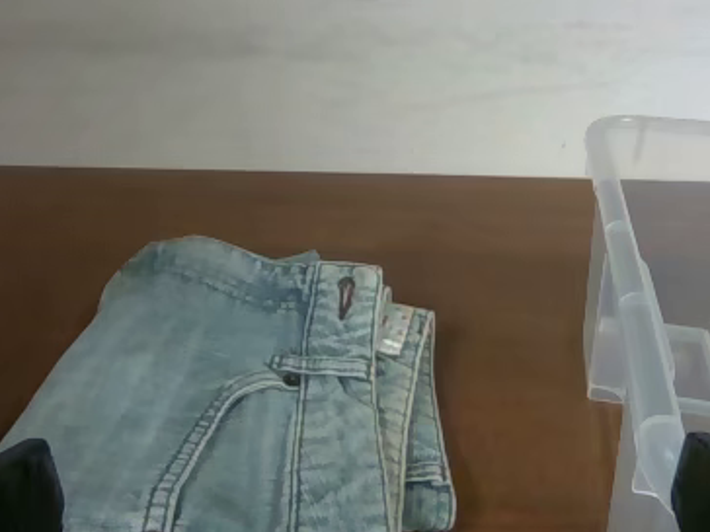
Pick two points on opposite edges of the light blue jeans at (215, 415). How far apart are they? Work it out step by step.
True span ≈ 19.6 cm
Edge pixels: (20, 418), (435, 412)
Span in the image = √((435 − 20)² + (418 − 412)²) = 415 px
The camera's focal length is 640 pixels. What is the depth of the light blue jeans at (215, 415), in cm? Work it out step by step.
Depth = focal length × true span / span in the image = 640 × 19.6 / 415 = 30.2 cm
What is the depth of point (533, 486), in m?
0.30
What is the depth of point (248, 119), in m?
0.62
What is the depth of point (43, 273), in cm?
47.6
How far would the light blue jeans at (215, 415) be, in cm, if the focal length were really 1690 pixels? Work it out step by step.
Depth = focal length × true span / span in the image = 1690 × 19.6 / 415 = 79.8 cm
